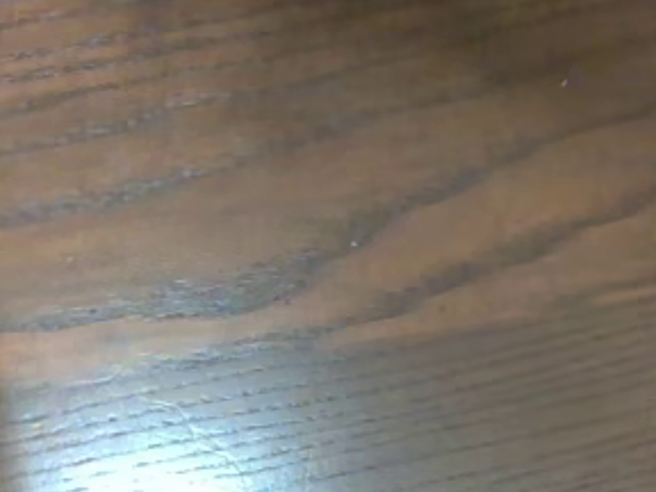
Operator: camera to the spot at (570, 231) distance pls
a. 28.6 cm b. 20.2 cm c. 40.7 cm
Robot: b. 20.2 cm
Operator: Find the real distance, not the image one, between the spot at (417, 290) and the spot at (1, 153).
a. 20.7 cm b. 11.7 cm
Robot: b. 11.7 cm
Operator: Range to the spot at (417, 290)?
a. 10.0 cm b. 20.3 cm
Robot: b. 20.3 cm
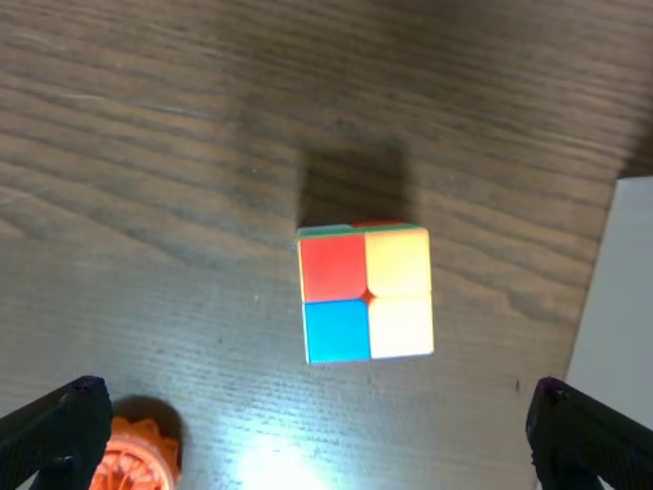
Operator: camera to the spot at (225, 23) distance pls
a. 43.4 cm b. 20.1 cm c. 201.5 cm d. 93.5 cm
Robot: b. 20.1 cm
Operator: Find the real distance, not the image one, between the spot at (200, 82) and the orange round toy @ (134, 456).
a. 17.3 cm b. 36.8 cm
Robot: a. 17.3 cm
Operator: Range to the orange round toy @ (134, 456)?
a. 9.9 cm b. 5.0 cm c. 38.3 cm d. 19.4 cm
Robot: d. 19.4 cm
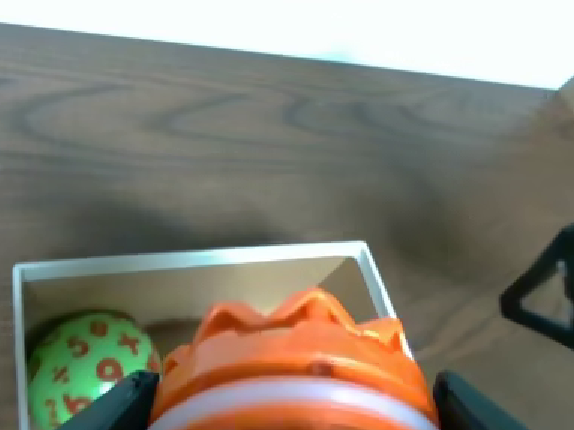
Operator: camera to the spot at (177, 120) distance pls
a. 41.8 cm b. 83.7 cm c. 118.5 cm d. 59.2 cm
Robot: a. 41.8 cm
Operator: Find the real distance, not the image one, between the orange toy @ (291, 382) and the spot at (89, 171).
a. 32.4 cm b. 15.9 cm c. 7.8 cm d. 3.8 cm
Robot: a. 32.4 cm
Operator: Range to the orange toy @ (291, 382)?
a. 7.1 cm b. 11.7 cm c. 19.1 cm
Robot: a. 7.1 cm
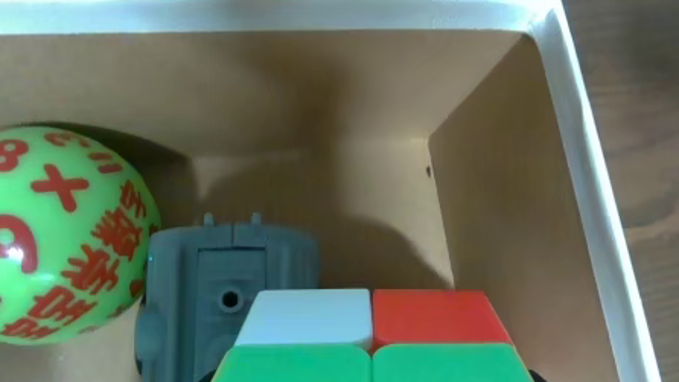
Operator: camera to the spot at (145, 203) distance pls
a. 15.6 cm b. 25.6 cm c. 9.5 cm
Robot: a. 15.6 cm
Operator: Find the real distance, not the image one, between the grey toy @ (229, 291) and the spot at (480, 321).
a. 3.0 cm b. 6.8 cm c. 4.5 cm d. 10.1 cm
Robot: b. 6.8 cm
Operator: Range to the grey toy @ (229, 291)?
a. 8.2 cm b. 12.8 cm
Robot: b. 12.8 cm
